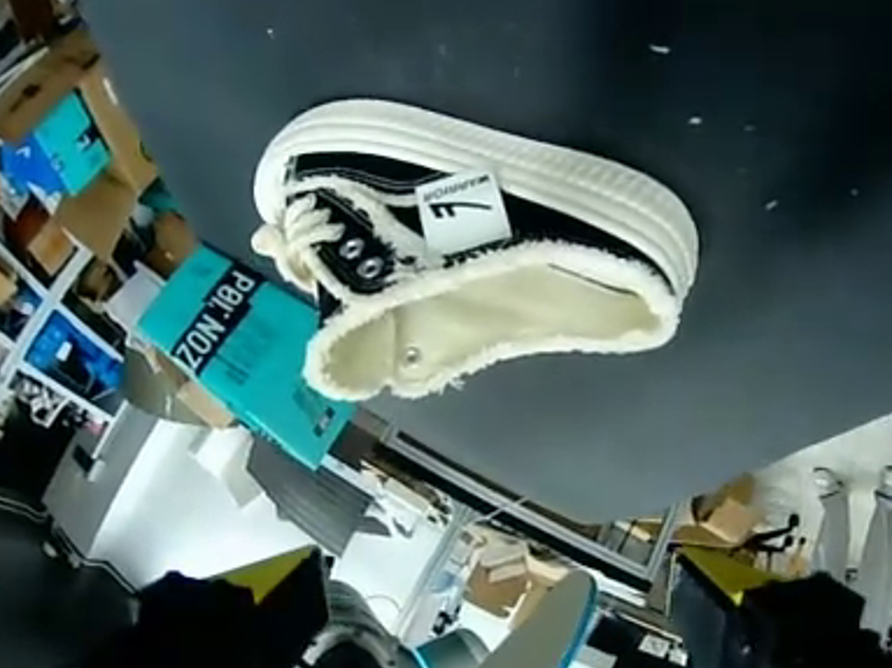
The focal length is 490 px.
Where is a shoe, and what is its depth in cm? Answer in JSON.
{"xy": [455, 245], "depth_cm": 19.1}
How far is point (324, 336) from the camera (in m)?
0.191
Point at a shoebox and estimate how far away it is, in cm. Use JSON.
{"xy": [234, 331], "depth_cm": 52.0}
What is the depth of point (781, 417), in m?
0.277
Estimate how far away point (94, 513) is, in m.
2.938
